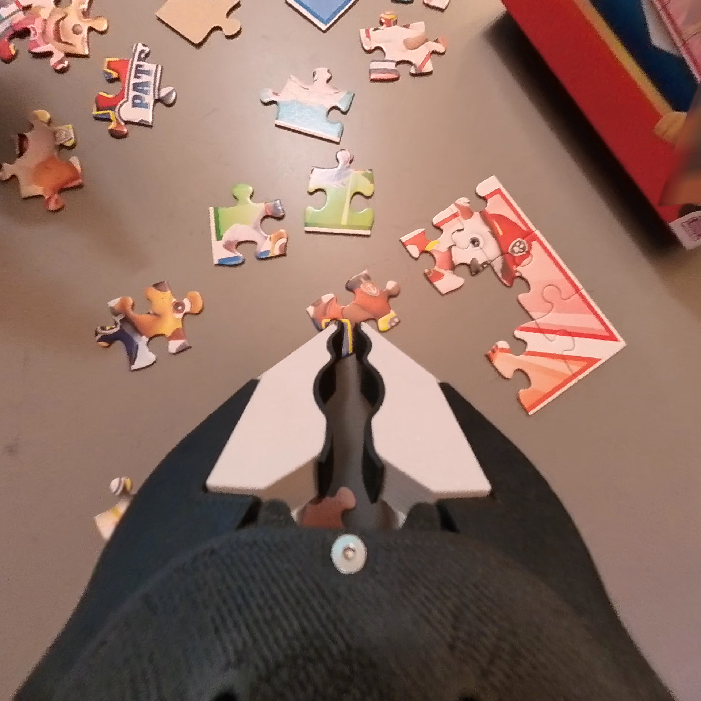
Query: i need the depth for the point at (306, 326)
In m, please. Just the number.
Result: 0.156
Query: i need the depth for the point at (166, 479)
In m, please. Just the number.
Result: 0.065
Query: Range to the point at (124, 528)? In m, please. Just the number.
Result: 0.057
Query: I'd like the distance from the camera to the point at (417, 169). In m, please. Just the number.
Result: 0.168
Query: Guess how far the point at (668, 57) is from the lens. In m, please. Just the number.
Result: 0.127
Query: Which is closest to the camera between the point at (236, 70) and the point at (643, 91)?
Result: point at (643, 91)
